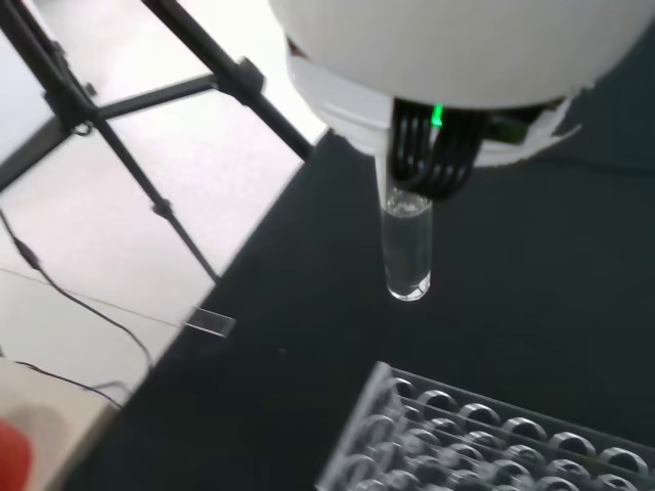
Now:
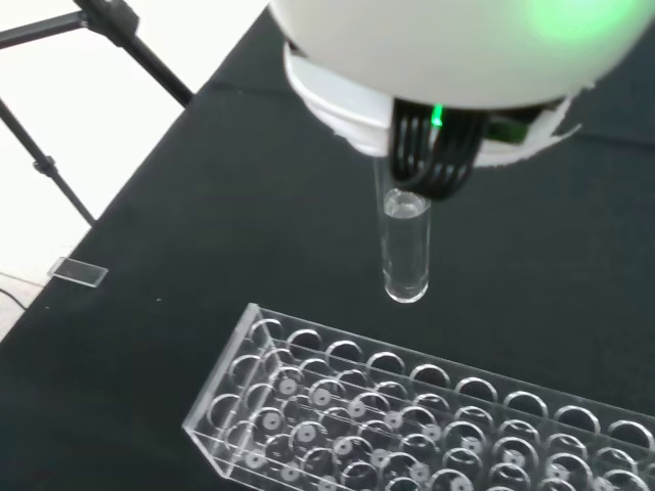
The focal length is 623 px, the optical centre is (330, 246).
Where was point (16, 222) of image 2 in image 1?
[136, 261]
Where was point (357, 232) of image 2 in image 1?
[480, 287]
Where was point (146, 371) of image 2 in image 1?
[274, 423]
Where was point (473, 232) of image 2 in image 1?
[606, 290]
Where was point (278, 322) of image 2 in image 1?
[409, 382]
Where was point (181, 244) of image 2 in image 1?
[303, 296]
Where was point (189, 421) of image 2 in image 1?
[322, 481]
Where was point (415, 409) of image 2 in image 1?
[551, 480]
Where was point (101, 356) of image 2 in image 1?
[231, 405]
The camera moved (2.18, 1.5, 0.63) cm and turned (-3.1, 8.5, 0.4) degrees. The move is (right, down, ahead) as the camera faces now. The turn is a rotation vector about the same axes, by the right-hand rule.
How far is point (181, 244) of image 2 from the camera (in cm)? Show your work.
Match in image 1: (303, 296)
Lens distortion: small
Without the rotation = (303, 296) rotated by (3.1, -8.5, -0.4) degrees = (210, 263)
Shift in x = 210 − 181 = 29 px
Pixels from centre = 210 − 330 = -120 px
Depth = (focal length × move right − pixels from centre × move ahead) ÷ shift = (623 × 2.18 − (-120) × 0.63) ÷ 29 = (1358.14 − (-75.6)) ÷ 29 = 1433.74 ÷ 29 = 49.4 cm
